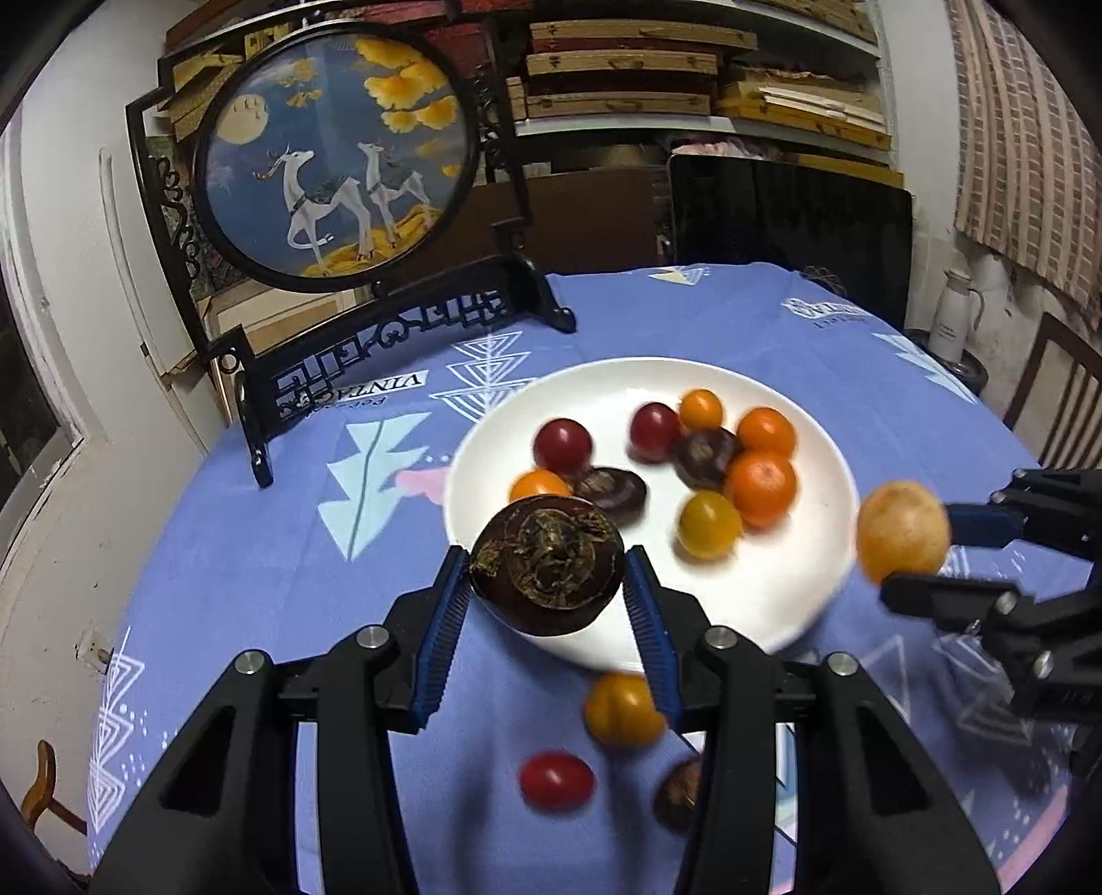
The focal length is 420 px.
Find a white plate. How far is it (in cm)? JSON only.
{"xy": [793, 591], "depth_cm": 18.8}
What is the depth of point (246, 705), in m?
0.05
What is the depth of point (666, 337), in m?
0.44
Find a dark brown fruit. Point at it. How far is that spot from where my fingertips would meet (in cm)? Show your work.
Where the fingertips would meet: at (544, 563), depth: about 13.1 cm
Dark brown fruit: at (547, 564), depth: about 10.4 cm
Ahead = object depth - fingertip depth = 10.4 - 13.1 = -2.7 cm
Right of the fingertips: about 0.1 cm
Down from the fingertips: about -0.7 cm
Total distance = sqrt(ahead^2 + right^2 + down^2) = sqrt((-2.7)^2 + 0.1^2 + (-0.7)^2) = 2.8 cm
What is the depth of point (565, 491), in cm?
24.0
